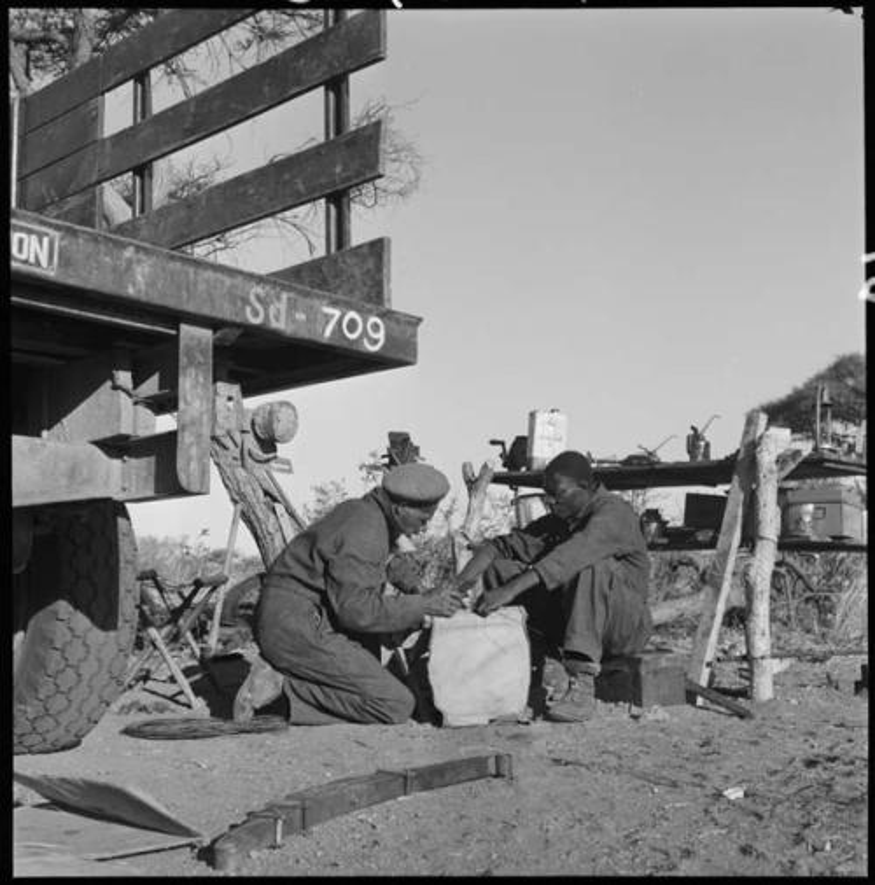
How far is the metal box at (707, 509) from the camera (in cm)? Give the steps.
Endpoints: (684, 510), (724, 510)
Physical span ~ 27.1 cm
Span in the image = 724 - 684 = 40 px
Focal length ~ 1320 px
Distance from the camera = focal length * physical span / span in the image = 1320 * 27.1 / 40 = 894.3 cm
